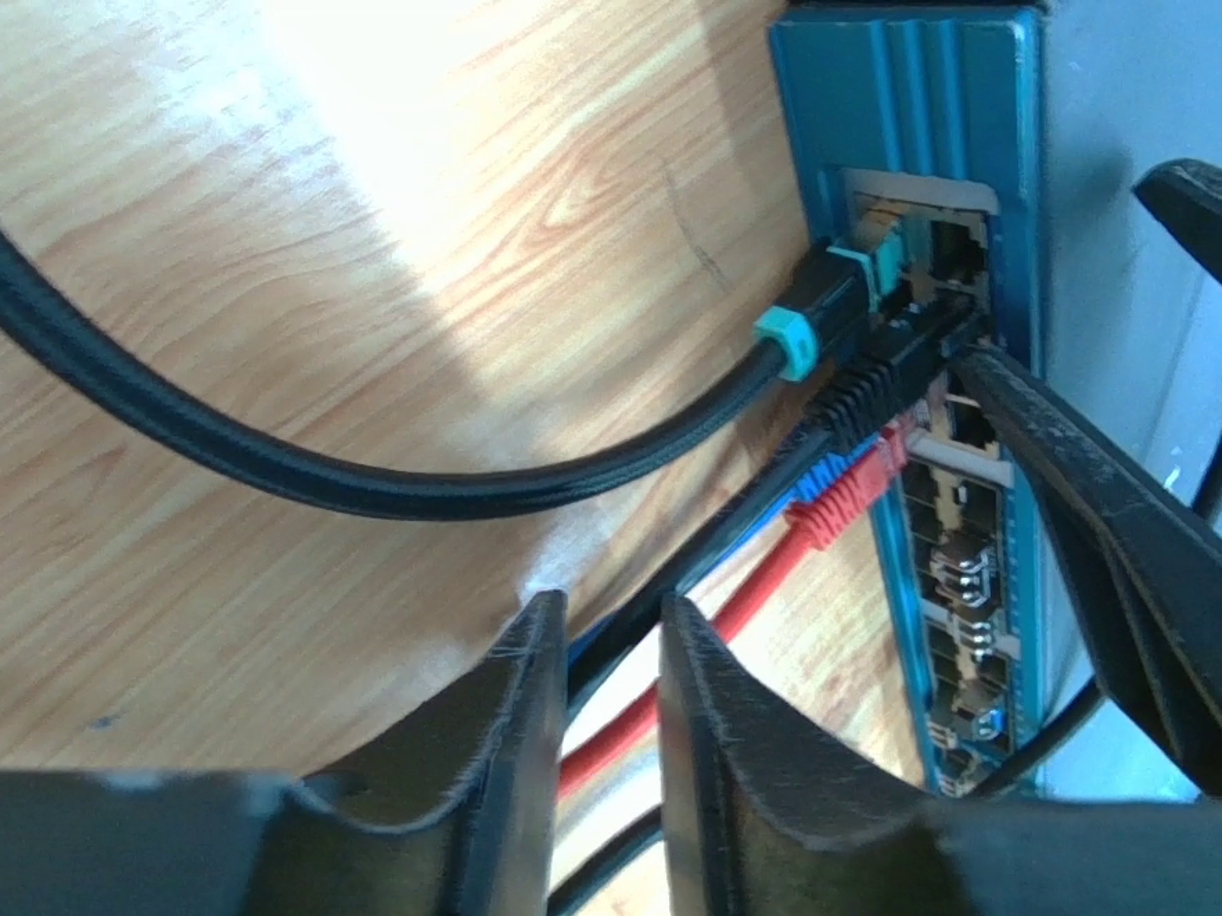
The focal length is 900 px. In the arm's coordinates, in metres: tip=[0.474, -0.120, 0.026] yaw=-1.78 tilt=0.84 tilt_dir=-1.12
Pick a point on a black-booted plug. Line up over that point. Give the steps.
Black-booted plug: at (883, 374)
Going straight down, the gripper lands at: (610, 621)
Gap right in the image ≈ 0.047 m
Gap up in the image ≈ 0.037 m
Image right, in the arm's axes = (cos(yaw), sin(yaw)) = (cos(-1.78), sin(-1.78)) = (-0.208, -0.978)
Image up, in the arm's axes = (-sin(yaw), cos(yaw)) = (0.978, -0.208)
Move = gap right × image right + gap up × image up = 0.047 × (-0.208, -0.978) + 0.037 × (0.978, -0.208) = (0.026, -0.054) m
New position = tip + move = (0.474, -0.120) + (0.026, -0.054) = (0.500, -0.174) m
Length of the move = √(0.026² + (-0.054)²) = 0.060 m
Lined up already (within 0.02 m)? 0.060 ≥ 0.02, so no
